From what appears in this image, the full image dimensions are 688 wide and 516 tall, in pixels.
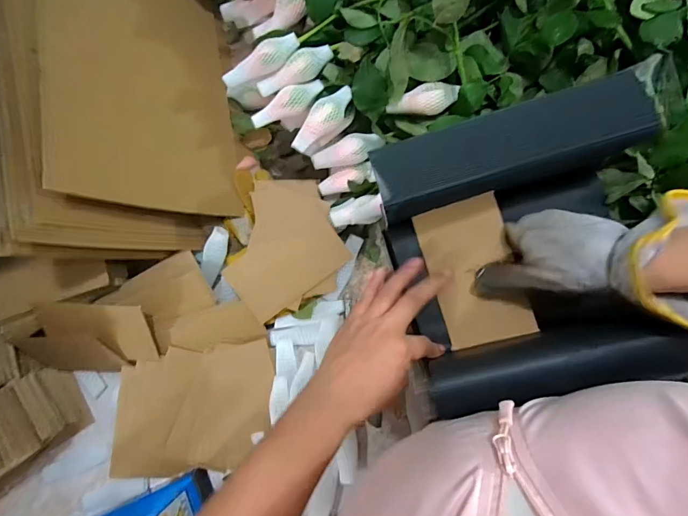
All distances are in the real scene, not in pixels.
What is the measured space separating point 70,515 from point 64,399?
143mm

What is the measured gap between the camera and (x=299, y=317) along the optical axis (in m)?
0.47

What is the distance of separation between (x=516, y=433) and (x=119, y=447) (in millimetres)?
450

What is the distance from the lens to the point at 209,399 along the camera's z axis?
1.571 feet

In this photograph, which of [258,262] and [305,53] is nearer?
[305,53]

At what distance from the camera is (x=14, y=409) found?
44.1 cm

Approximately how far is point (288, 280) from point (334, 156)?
159 mm

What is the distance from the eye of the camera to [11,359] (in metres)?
0.47

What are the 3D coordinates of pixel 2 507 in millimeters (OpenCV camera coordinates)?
(-452, 329, 524)

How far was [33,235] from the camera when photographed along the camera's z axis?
325mm

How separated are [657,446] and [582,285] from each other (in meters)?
0.14

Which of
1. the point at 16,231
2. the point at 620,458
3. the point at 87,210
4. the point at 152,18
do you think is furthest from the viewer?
the point at 152,18

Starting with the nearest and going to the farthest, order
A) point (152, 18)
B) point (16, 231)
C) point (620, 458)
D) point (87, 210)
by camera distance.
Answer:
point (620, 458) < point (16, 231) < point (87, 210) < point (152, 18)

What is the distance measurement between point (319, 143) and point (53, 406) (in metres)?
0.46

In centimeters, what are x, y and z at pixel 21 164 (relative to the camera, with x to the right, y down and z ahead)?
(-28.2, -8.2, 33.5)

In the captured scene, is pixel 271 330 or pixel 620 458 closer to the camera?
pixel 620 458

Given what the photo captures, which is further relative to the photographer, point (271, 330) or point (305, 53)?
point (271, 330)

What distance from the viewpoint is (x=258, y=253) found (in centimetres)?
47.3

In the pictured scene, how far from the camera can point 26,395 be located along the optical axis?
462 mm

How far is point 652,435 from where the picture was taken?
193mm

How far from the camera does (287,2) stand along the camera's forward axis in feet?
1.25

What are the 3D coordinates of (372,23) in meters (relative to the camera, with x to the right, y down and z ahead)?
(0.028, -0.234, 0.381)

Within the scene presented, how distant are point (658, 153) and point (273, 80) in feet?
1.18
